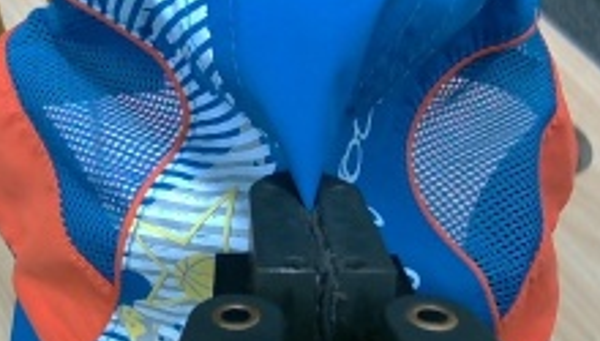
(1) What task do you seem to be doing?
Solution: I seem to be handling a blue and orange fabric item with mesh panels, with my gripper close to it or holding it.
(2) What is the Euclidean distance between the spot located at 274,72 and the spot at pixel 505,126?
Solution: The estimated distance from the spot at pixel 505,126 to the spot located at 274,72 is 6.2 cm.
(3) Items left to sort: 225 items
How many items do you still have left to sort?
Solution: I have 225 items left to sort.
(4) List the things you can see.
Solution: I can see a blue and orange fabric item with mesh panels, black gripper jaws and a pale, wood-like surface.
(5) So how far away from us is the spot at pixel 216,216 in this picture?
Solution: The depth of the spot at pixel 216,216 is 12.3 cm.
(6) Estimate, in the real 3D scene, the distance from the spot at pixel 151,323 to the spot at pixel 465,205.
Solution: The direct distance between the spot at pixel 151,323 and the spot at pixel 465,205 works out to 7.6 cm.
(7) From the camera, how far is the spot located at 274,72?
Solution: Seen from the camera, the spot located at 274,72 lies at a depth of 11.4 cm.
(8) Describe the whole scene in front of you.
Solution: A blue fabric item with orange edges and mesh panels on both sides fills most of my view. Part of it has white stripes and yellow drawings, and my black gripper jaws are at the bottom centre. A pale, wood-like surface shows at the edges.
